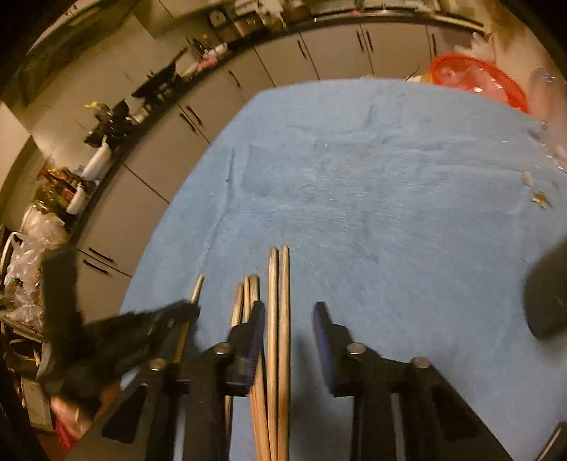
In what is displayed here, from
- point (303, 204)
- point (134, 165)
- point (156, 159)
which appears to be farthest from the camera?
point (156, 159)

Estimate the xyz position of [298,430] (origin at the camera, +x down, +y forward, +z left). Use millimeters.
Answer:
(138, 125, -10)

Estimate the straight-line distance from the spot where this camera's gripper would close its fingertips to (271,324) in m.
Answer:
0.05

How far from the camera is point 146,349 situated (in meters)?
0.12

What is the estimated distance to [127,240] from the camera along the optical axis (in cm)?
75.6

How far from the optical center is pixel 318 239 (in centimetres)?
19.1

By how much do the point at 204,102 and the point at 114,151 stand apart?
512mm

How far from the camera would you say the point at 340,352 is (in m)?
0.09

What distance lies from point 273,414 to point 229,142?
380 mm

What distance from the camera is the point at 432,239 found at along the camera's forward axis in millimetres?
151

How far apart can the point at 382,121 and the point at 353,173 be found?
10.7 centimetres

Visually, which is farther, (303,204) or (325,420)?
(303,204)

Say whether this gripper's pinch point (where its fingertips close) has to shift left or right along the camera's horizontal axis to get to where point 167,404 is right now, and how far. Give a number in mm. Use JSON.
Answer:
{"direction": "left", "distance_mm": 41}

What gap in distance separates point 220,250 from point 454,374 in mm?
247

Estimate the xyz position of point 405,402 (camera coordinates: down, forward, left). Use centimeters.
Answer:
(6.3, 6.4, -5.0)

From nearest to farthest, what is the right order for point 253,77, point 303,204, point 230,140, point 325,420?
point 325,420, point 303,204, point 230,140, point 253,77

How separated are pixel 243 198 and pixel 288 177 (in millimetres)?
58

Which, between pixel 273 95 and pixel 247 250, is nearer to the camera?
pixel 247 250

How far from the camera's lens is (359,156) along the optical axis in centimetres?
21.5

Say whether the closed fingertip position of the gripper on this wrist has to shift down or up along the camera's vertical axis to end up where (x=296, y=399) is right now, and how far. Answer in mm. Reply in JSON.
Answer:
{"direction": "down", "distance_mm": 77}

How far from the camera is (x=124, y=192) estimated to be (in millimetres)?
693

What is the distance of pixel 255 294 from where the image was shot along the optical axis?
18.7cm

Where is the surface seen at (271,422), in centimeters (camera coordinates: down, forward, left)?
(13.4, 13.1, 1.1)

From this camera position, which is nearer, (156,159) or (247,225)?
(247,225)

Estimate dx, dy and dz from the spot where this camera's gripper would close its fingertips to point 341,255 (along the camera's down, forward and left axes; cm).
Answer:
(-3.2, 4.7, -4.5)

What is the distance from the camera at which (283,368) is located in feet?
0.49

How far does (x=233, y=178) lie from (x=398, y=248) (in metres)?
0.22
